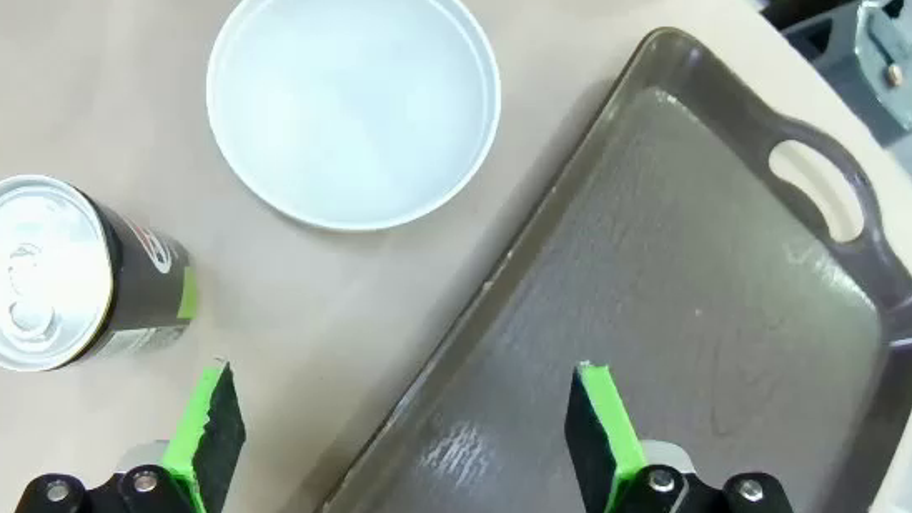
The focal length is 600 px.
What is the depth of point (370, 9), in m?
0.26
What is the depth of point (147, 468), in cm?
9.5
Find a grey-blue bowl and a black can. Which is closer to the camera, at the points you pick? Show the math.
Grey-blue bowl: at (353, 92), depth ~ 27.6 cm
Black can: at (49, 275), depth ~ 13.7 cm
Comparison: 13.7 < 27.6
Closer to the camera: black can
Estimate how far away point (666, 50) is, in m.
0.28
